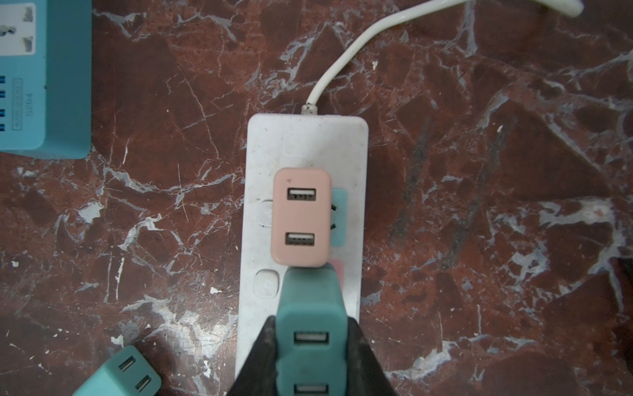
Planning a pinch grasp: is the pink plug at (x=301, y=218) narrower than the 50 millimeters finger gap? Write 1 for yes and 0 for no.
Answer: 1
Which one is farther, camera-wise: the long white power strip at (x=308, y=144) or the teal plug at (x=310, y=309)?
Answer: long white power strip
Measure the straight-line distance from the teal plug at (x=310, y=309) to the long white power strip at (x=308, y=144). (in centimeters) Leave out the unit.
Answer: 9.4
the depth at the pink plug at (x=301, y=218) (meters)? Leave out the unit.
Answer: 0.096
